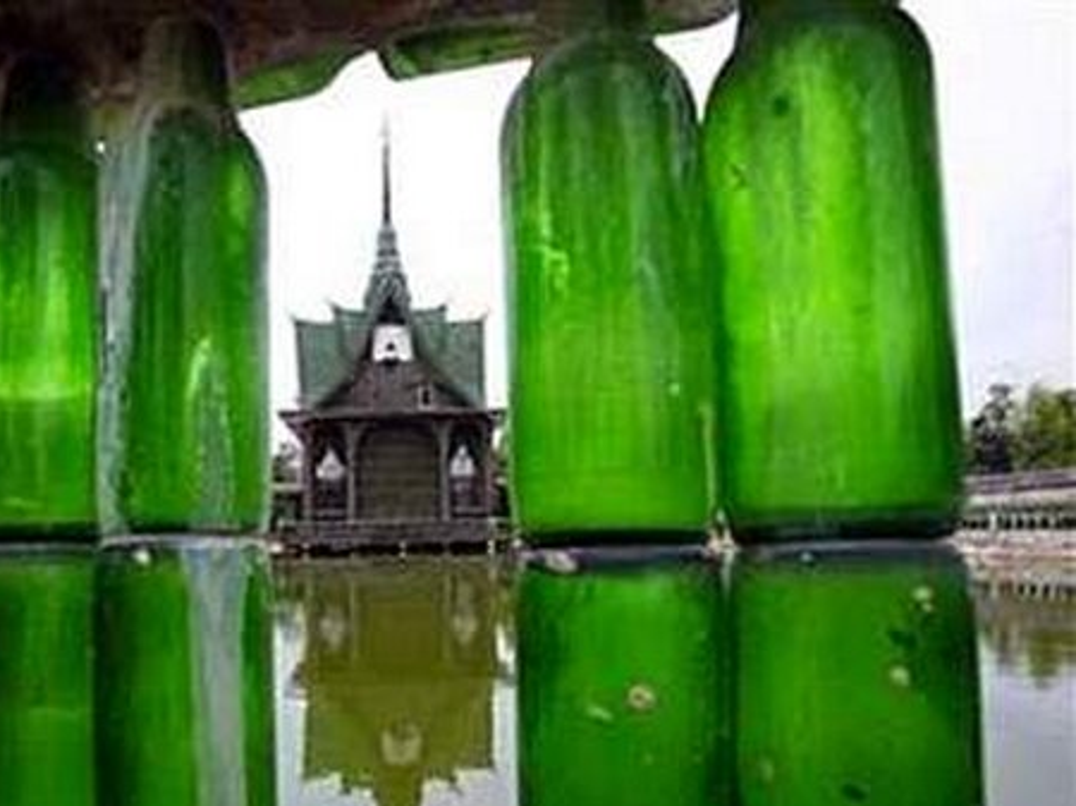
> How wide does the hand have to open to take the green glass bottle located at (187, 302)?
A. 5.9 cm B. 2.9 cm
A.
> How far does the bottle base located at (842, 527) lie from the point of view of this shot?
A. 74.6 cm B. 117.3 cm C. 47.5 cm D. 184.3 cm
A.
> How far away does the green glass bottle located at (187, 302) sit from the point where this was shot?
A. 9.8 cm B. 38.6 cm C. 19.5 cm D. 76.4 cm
D.
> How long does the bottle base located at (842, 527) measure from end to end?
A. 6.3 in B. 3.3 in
B.
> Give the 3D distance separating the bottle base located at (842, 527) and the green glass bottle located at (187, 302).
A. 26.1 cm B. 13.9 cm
A.
